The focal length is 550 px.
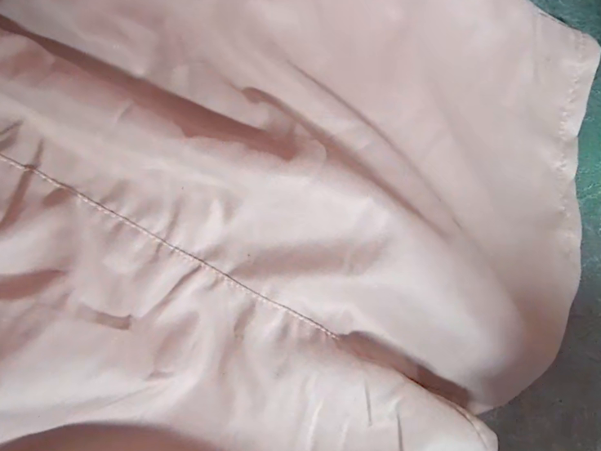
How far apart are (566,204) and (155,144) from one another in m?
0.330

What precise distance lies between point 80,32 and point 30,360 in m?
0.132

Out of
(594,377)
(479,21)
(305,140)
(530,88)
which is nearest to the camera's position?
(305,140)

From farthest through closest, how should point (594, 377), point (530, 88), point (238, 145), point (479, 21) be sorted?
point (594, 377) > point (530, 88) > point (479, 21) > point (238, 145)

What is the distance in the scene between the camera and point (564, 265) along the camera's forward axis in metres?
0.431

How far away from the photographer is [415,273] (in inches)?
12.93

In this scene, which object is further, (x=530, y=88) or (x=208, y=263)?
(x=530, y=88)

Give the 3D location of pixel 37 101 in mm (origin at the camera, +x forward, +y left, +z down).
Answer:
(219, 110, -49)

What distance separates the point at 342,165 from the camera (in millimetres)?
304

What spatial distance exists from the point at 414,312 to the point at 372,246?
0.160ft

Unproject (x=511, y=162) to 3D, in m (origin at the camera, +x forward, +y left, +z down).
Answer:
(0.407, -0.151, -0.044)

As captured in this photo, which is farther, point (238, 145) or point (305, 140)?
point (305, 140)

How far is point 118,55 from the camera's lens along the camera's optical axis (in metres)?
0.244

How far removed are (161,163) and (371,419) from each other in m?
0.169

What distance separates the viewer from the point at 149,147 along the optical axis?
0.798 feet

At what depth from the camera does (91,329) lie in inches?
9.05

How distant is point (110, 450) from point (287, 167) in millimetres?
144

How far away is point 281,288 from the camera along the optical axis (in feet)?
0.936

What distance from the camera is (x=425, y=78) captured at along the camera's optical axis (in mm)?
364

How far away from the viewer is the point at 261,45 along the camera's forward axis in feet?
0.953

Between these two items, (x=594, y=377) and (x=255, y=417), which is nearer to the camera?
(x=255, y=417)

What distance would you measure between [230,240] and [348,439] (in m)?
0.117

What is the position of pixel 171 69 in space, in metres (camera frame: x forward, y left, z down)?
(0.259, 0.063, -0.071)
